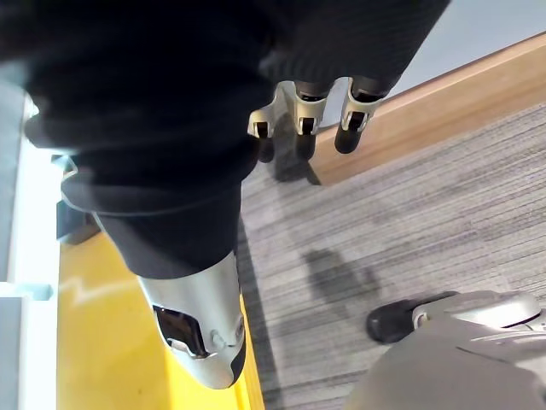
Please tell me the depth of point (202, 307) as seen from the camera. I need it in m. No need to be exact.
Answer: around 0.08 m
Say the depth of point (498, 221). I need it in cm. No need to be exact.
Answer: around 50 cm
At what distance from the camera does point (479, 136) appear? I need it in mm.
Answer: around 540 mm
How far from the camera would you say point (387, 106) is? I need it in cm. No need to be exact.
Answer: around 43 cm
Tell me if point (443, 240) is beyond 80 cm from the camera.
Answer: nope
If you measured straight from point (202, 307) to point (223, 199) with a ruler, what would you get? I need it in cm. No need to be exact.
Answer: around 4 cm
